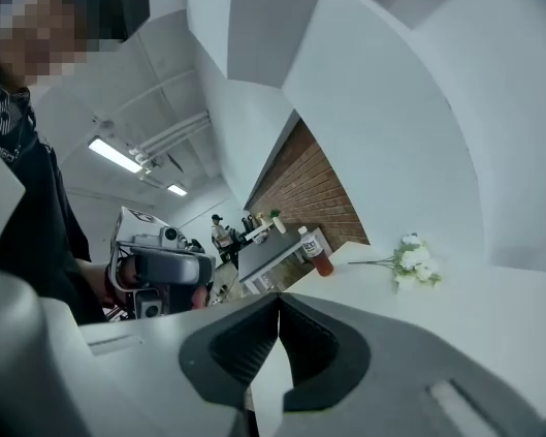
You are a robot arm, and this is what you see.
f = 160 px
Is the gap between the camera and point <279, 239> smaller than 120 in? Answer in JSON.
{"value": true}
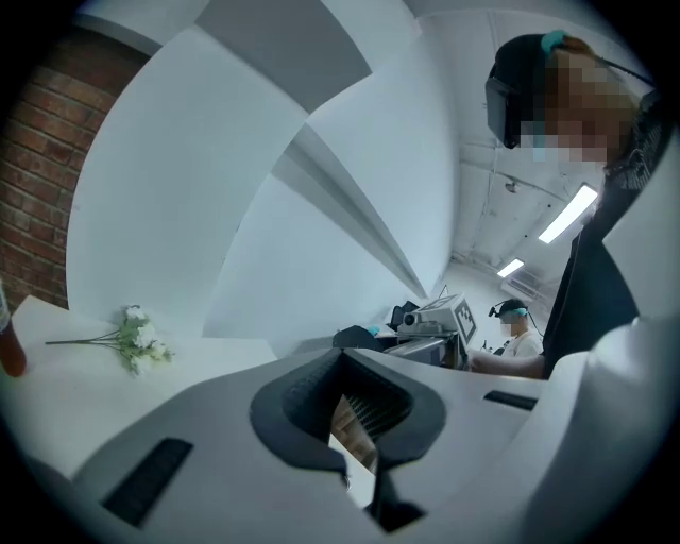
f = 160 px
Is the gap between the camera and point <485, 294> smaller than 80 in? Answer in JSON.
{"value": false}
